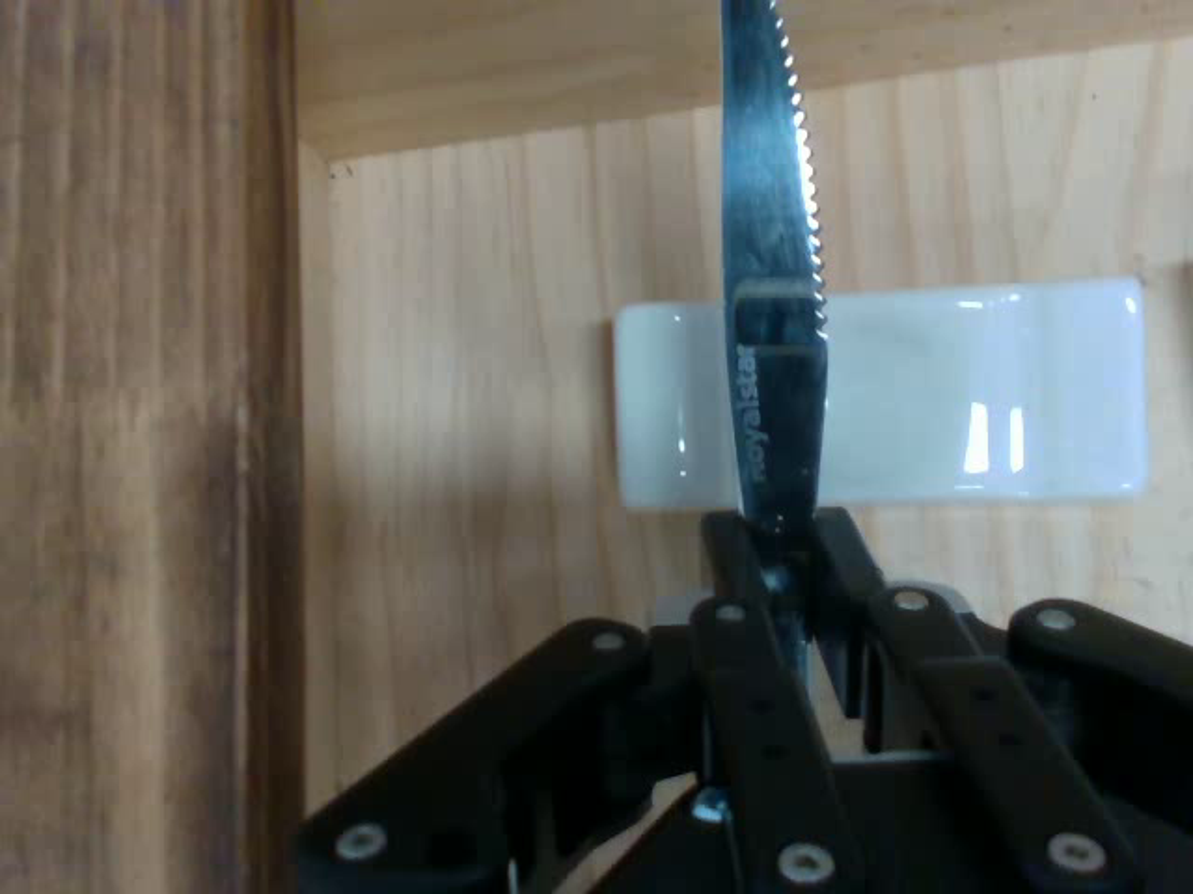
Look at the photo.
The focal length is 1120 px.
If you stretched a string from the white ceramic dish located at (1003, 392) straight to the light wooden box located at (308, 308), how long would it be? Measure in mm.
154 mm
